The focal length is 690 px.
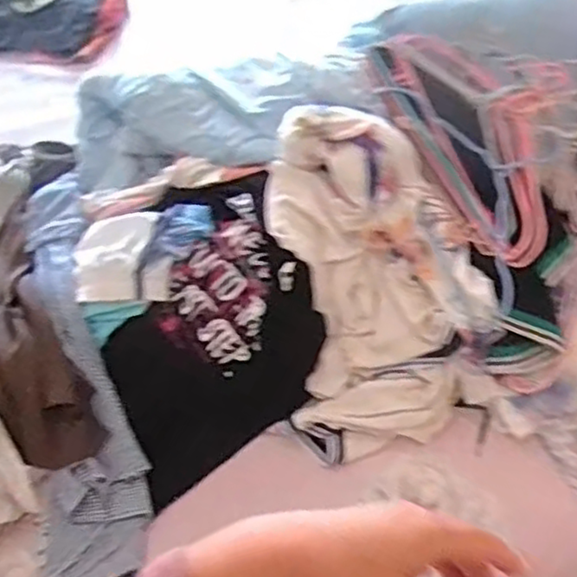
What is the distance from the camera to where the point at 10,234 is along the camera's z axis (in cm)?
119.1

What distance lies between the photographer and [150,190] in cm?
113.7

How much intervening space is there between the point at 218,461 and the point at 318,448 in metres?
0.149

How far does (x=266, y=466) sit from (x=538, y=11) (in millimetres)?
849

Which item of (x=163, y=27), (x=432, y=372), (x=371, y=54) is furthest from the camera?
(x=163, y=27)

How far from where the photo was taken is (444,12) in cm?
116.1

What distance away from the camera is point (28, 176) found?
1.357 meters

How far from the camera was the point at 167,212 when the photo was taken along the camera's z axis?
3.506 ft

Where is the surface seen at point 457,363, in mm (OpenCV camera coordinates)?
(246, 110, 1000)

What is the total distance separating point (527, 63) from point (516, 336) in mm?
421

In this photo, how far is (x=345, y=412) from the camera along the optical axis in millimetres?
1020

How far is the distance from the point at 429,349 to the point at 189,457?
385mm

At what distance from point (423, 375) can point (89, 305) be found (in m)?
0.504

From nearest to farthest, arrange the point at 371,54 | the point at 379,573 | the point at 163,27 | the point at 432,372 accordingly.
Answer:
the point at 379,573 → the point at 432,372 → the point at 371,54 → the point at 163,27

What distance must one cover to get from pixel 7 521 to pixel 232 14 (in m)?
1.318

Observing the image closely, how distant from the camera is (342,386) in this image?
1032mm

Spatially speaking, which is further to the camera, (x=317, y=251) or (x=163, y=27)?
(x=163, y=27)

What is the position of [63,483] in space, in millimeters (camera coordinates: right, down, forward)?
(-311, 270, 972)

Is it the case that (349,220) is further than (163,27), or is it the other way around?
(163,27)

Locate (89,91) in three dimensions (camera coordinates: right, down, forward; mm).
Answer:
(-337, -334, 1202)

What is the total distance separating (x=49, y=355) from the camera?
3.375 ft

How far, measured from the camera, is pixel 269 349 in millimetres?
1032
